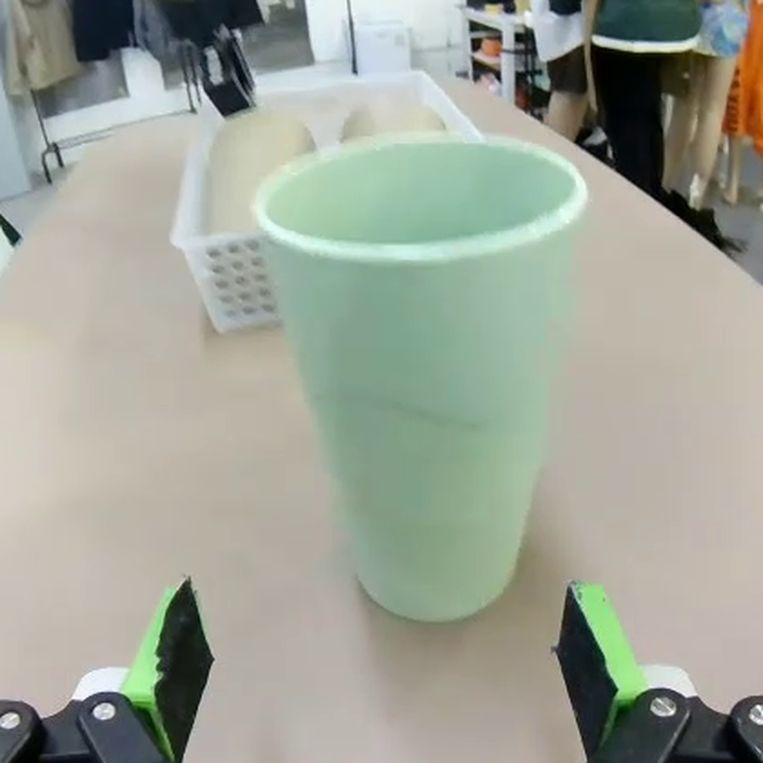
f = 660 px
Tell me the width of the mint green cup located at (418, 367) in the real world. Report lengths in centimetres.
Approx. 7.1 cm.
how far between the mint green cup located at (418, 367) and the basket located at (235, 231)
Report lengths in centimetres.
Approx. 26.0 cm.
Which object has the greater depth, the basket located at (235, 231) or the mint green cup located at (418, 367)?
The basket.
